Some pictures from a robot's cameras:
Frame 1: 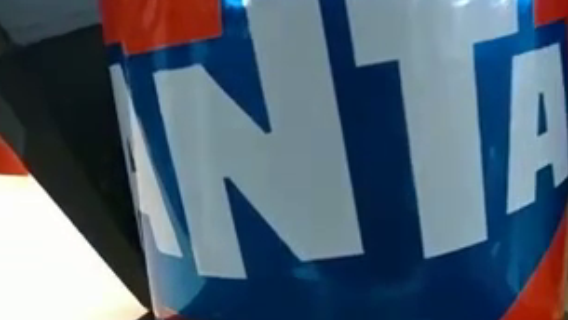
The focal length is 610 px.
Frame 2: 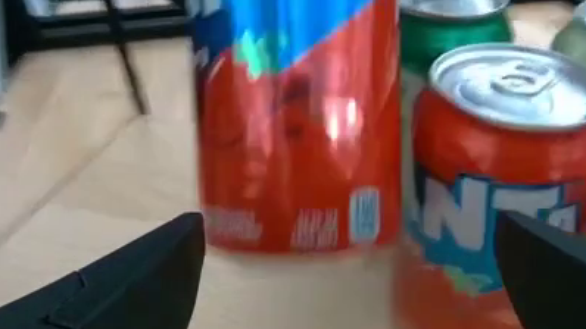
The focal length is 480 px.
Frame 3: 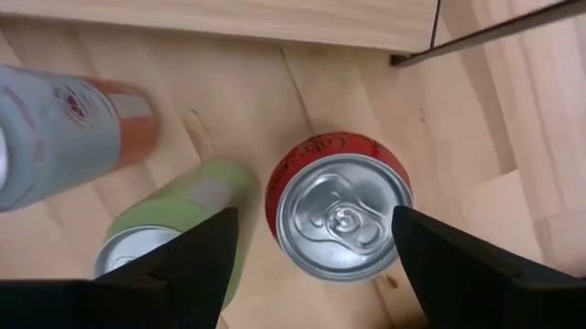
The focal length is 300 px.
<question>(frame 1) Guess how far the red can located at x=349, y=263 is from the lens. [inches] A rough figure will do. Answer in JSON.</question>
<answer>{"estimate_in": 3}</answer>
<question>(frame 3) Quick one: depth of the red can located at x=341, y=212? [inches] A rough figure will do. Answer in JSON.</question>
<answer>{"estimate_in": 5}</answer>
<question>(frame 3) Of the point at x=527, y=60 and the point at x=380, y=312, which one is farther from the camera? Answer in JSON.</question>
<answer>{"estimate": "point at x=380, y=312"}</answer>
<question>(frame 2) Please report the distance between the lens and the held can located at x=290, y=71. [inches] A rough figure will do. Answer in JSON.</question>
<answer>{"estimate_in": 5}</answer>
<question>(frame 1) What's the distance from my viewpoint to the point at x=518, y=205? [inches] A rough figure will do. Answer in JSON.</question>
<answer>{"estimate_in": 3}</answer>
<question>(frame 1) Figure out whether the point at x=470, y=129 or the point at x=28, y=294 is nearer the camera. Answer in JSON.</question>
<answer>{"estimate": "point at x=470, y=129"}</answer>
